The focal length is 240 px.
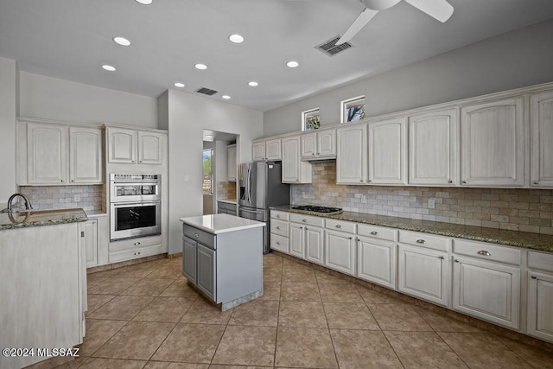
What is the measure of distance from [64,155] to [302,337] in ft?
13.6

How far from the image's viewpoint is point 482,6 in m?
2.20

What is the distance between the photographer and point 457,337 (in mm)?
2248

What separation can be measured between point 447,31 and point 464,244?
2225 mm

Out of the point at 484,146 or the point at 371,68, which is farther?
the point at 371,68

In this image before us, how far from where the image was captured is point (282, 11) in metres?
2.31

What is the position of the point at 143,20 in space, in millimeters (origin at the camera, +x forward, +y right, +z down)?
(2430, -1322, -1636)

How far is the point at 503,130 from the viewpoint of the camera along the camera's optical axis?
238 centimetres

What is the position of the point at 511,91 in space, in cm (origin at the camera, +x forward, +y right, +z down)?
(232, 224, -89)

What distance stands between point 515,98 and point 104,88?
5.73m

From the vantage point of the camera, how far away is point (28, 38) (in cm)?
276

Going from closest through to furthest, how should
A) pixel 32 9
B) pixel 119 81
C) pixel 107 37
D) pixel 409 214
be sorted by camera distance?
pixel 32 9, pixel 107 37, pixel 409 214, pixel 119 81

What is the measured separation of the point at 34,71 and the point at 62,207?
6.86 feet

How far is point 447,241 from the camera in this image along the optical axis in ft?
8.23

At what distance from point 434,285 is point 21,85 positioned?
241 inches

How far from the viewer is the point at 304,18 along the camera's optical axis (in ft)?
7.91

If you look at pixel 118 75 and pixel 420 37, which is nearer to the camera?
pixel 420 37

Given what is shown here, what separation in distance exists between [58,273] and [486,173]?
13.0 ft

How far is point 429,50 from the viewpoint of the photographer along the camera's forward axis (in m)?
2.97

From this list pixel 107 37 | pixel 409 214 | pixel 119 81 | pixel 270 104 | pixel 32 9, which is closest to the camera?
pixel 32 9

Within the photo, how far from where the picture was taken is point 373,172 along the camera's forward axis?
3.43 metres

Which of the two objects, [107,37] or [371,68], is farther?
[371,68]

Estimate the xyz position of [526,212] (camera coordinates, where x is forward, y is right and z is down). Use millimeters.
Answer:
(2494, 2559, 283)
